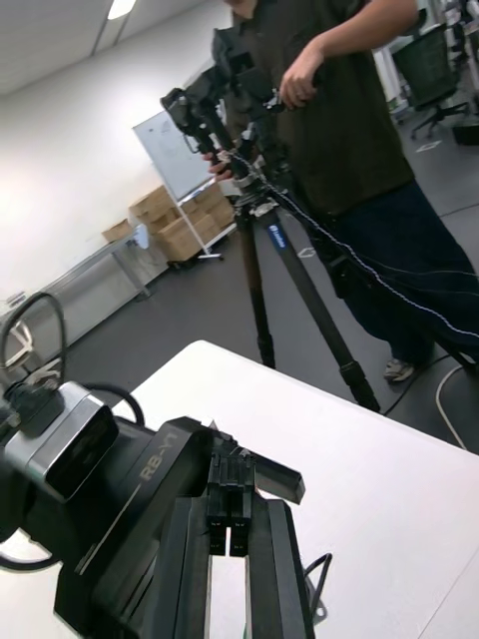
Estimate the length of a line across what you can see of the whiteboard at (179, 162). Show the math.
Physical size ≈ 91.7 cm
Opposite edges: (151, 118), (195, 187)
Size in the image = √((195 - 151)² + (187 - 118)²) = 82 px
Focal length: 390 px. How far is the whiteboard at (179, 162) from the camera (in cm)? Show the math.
Distance = focal length × physical size / size in the image = 390 × 91.7 / 82 = 436.1 cm
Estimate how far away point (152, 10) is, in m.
5.09
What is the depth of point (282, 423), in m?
0.68
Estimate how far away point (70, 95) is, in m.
4.86
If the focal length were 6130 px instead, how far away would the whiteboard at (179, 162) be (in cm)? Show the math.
Distance = focal length × physical size / size in the image = 6130 × 91.7 / 82 = 6855.1 cm
